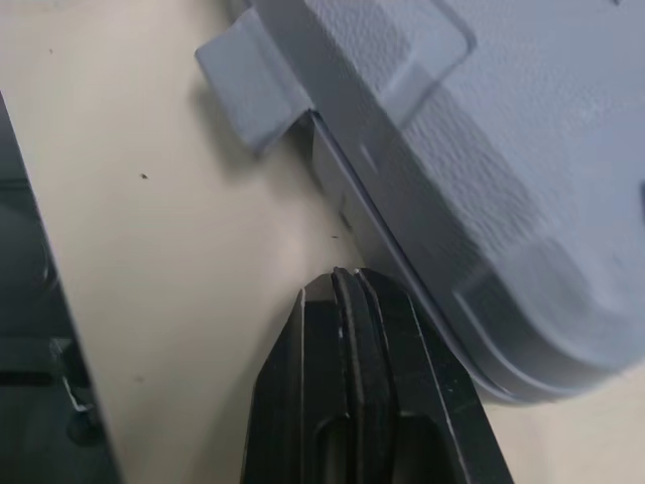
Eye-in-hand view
the latch @ (247, 95) range from camera (centimetres): 9.5
range the latch @ (247, 95) to the surface at (458, 192) (centimetres): 5.8
lens-to-surface at (382, 111) distance (centimetres): 6.9
